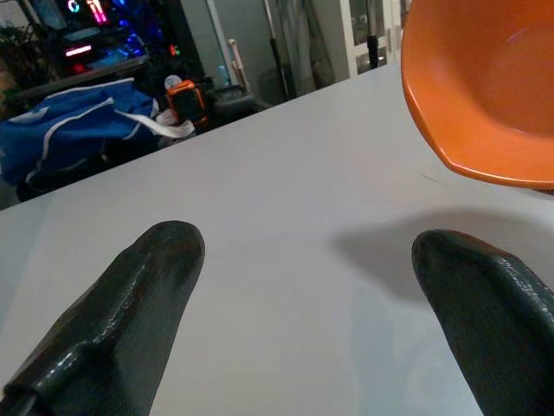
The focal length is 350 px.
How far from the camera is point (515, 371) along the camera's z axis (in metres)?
0.065

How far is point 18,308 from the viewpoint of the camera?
0.343m

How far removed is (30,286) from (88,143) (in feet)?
1.284

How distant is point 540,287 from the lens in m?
0.065

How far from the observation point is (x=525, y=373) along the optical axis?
62mm

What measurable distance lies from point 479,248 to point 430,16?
247 millimetres

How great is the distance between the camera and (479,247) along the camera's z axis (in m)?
0.079

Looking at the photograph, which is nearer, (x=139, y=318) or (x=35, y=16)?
(x=139, y=318)

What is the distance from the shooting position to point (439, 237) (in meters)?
0.091

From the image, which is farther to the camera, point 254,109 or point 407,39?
point 254,109

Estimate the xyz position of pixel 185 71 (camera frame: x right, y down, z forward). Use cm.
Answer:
(-26.4, -37.4, 97.1)

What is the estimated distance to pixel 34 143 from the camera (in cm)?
65.2

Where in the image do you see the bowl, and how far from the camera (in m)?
(494, 86), 0.267 m

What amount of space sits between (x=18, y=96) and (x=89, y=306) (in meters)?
1.148

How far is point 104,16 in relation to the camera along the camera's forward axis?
108.2 centimetres

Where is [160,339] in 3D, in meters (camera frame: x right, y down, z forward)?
(-0.027, 0.029, 0.077)

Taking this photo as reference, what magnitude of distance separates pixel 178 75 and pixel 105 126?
36.3 cm

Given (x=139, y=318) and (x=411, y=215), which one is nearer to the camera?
(x=139, y=318)
